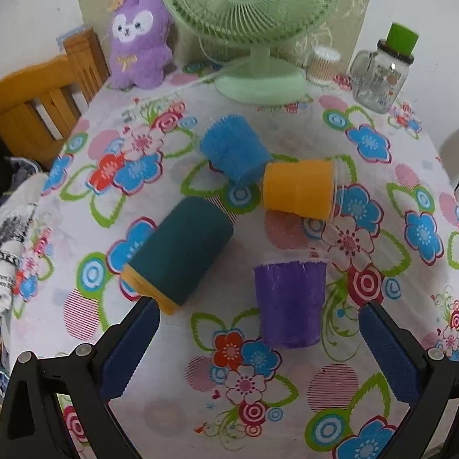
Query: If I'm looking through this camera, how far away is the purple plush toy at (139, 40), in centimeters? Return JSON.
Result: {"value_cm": 29.6}
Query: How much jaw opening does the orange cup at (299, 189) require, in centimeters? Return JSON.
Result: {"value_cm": 7.5}
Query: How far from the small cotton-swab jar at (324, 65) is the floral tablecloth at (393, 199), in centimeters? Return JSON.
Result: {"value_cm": 29.1}
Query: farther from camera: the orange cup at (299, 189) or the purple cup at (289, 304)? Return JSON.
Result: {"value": "orange cup"}
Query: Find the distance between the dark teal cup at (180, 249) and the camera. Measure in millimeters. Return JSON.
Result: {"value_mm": 208}
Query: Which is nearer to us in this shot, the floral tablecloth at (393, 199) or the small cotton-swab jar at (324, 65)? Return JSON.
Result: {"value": "floral tablecloth"}
